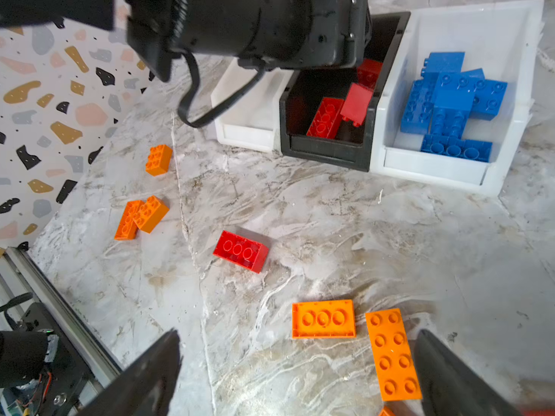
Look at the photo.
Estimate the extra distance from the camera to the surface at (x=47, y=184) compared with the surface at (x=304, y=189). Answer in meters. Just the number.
0.28

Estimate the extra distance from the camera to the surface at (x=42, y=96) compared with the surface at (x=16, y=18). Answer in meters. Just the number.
0.46

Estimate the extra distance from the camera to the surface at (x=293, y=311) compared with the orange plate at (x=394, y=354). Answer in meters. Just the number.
0.06

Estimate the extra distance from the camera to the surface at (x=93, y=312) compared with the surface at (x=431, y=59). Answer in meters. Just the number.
0.12

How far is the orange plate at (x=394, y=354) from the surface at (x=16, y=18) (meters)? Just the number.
0.30

